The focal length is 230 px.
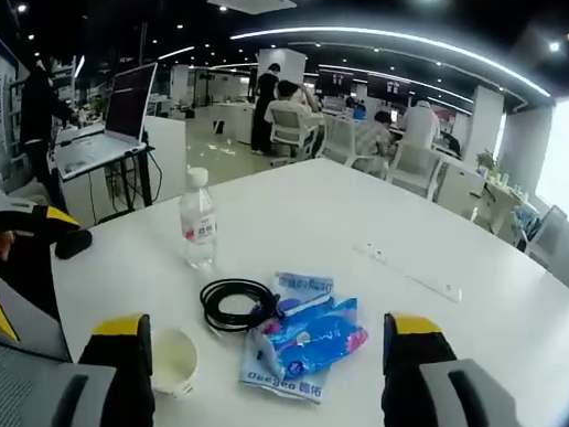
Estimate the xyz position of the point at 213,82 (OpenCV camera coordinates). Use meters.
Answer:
(-1.815, -3.504, 5.261)

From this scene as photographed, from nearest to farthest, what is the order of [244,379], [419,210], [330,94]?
[244,379], [419,210], [330,94]

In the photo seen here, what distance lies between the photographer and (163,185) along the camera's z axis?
6.328ft

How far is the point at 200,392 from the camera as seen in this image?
20.0cm

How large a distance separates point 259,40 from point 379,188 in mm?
6029

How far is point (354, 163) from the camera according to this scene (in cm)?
238.2

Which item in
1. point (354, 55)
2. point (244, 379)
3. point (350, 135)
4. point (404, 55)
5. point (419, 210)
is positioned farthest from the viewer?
point (354, 55)

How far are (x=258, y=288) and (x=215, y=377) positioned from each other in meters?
0.16

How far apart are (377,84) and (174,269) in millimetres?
3391

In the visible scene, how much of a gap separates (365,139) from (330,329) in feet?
7.90

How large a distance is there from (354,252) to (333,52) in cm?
634.2

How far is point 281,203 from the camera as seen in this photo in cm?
65.9

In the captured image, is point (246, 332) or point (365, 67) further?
point (365, 67)

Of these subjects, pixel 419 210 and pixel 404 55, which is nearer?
pixel 419 210

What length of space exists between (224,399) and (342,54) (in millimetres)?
6671

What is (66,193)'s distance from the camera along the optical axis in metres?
1.19

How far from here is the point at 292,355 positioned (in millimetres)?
241

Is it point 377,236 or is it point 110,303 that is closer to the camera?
point 110,303

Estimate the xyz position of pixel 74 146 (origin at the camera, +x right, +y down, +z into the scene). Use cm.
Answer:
(-74.3, -25.0, 55.0)

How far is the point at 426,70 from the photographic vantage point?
418.9 centimetres

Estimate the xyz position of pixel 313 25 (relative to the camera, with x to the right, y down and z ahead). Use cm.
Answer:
(67.9, -376.3, 353.1)

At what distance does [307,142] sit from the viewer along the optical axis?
3.02 m

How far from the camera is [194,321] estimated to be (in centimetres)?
29.1
